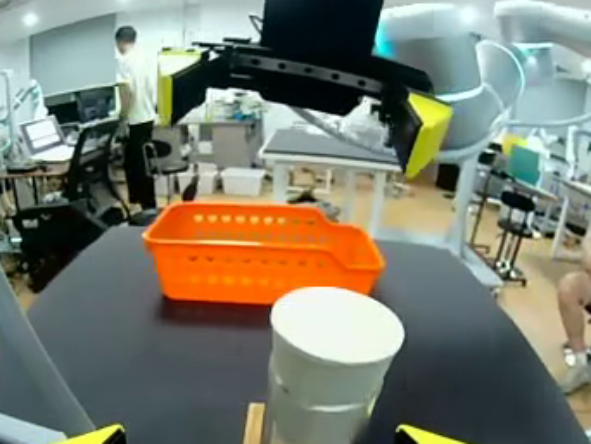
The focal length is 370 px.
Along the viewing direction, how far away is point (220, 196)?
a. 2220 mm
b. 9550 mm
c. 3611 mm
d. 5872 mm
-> c
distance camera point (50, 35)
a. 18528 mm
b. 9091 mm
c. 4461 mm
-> c
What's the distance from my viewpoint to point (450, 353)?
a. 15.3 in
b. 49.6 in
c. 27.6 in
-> a
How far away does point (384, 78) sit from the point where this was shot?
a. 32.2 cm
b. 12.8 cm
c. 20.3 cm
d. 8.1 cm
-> c
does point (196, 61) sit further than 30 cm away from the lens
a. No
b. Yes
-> a
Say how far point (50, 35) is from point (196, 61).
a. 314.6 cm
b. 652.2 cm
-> b
